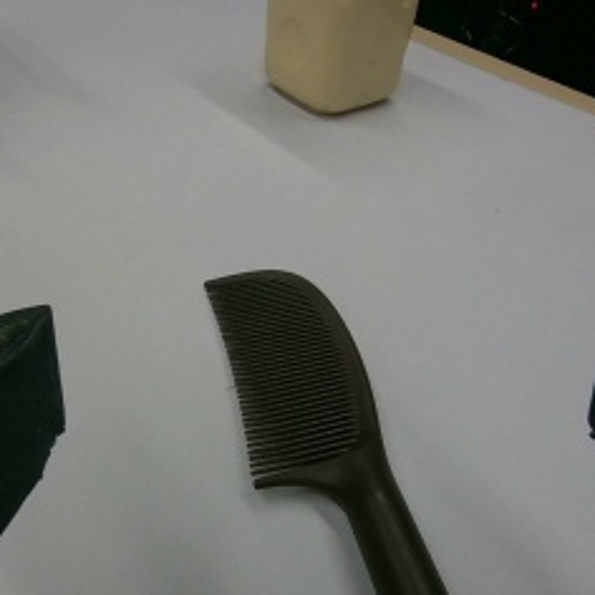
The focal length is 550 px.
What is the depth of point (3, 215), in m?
0.277
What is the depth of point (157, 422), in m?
0.198
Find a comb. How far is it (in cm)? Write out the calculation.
Pixel: (311, 424)
Opposite edges: (250, 465), (375, 419)
Size in pixels = sqrt((375 - 250)^2 + (465 - 419)^2) = 133 px
Physical size: about 4.7 cm
Depth = focal length * physical size / size in pixels = 550 * 4.7 / 133 = 19.4 cm
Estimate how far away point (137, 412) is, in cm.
20.0
